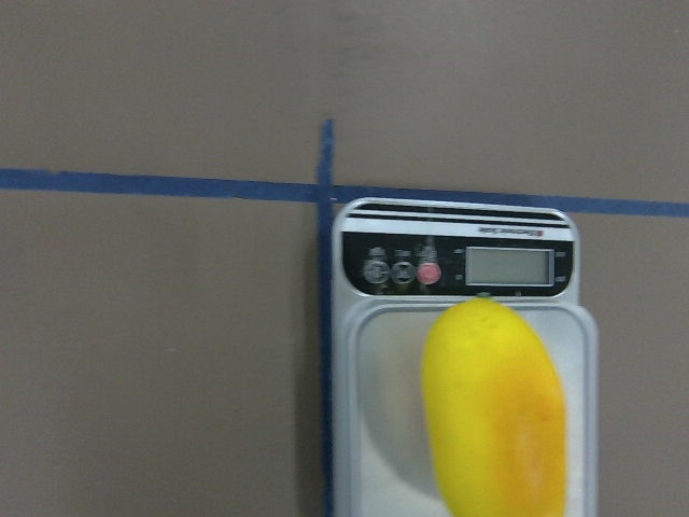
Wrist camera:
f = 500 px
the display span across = 2.2 centimeters.
